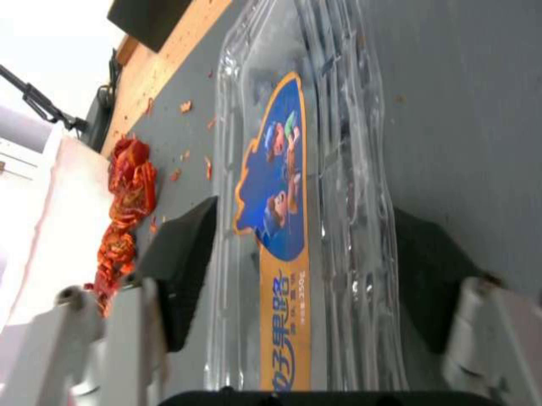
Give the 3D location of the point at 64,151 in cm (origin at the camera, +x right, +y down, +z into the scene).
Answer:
(-27.3, -5.5, 36.2)

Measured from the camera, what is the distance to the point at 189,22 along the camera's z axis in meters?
0.388

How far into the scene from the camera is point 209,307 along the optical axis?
202 millimetres

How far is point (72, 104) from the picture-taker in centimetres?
81.8

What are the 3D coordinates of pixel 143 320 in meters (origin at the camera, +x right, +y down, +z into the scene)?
(-0.032, 0.021, 0.069)

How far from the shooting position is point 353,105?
5.95 inches

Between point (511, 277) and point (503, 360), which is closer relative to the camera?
point (503, 360)

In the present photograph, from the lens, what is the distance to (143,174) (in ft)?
1.040

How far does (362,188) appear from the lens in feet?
0.447

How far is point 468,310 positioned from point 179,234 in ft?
0.295

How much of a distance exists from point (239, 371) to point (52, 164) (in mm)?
327

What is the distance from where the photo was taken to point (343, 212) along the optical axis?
5.30 inches

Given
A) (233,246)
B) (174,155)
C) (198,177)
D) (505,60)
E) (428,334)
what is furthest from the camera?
(174,155)

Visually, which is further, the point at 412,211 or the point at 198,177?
the point at 198,177

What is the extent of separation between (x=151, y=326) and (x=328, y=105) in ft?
0.421

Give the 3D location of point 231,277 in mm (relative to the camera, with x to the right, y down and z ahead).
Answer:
(-27, 36, 187)

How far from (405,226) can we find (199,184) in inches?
7.81

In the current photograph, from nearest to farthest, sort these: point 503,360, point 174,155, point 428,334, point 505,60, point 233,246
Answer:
point 503,360
point 428,334
point 505,60
point 233,246
point 174,155

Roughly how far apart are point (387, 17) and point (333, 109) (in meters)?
0.049

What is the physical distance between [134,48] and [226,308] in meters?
0.575

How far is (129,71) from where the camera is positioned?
1.924ft

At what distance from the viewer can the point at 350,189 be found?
13.8cm

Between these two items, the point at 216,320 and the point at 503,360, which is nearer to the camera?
the point at 503,360
